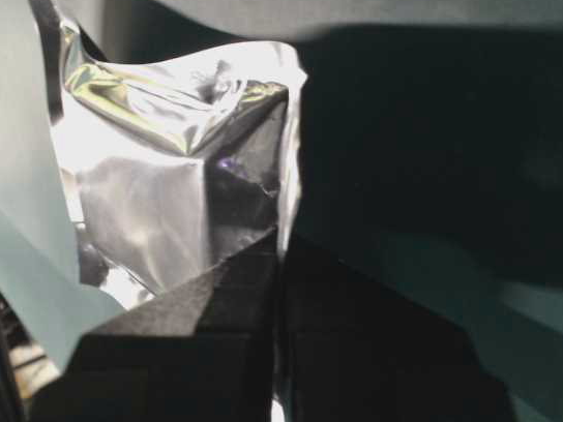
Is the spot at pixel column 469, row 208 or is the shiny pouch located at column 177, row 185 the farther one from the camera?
The shiny pouch located at column 177, row 185.
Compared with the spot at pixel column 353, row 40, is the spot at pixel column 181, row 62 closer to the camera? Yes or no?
No.
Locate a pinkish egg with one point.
Pinkish egg not found.
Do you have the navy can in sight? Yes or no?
No.
